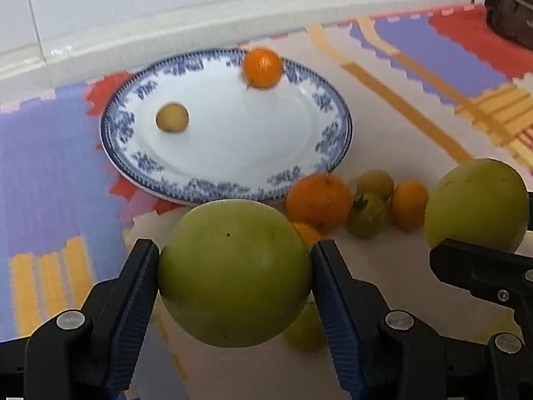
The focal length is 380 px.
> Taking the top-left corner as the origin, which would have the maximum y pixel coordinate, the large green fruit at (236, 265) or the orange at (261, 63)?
the large green fruit
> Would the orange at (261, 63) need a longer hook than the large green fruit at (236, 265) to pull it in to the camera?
yes
